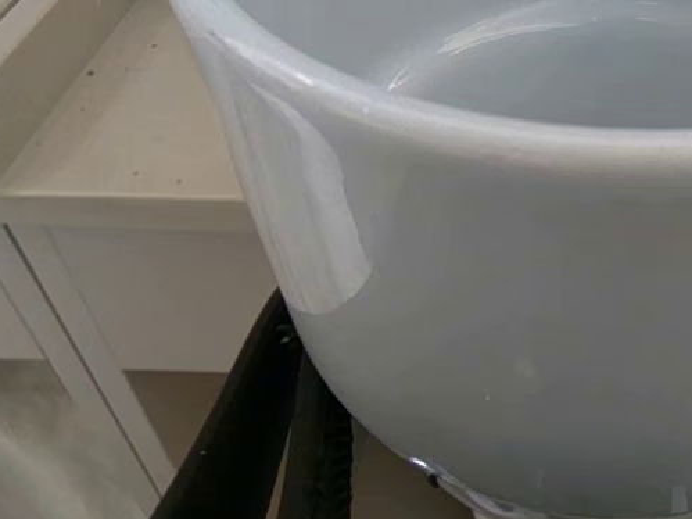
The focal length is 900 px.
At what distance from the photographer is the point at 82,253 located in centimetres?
35.0

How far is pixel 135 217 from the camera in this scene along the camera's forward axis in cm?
32.3

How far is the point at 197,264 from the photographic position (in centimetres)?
33.6

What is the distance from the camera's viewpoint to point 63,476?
2.203 ft

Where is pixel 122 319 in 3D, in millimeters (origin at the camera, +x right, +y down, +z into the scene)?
(-85, 24, 376)

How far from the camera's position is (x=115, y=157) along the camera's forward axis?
337 millimetres

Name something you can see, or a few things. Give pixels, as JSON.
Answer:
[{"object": "cup", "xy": [635, 267]}]

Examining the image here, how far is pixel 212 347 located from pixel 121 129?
8.9cm

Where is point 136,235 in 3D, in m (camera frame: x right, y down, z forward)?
(-0.070, -0.008, 0.334)

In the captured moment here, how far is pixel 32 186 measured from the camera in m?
0.331

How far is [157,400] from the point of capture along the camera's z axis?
17.32 inches

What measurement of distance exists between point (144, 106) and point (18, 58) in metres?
0.043

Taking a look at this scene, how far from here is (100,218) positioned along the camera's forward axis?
1.075 ft

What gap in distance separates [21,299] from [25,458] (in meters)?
0.323
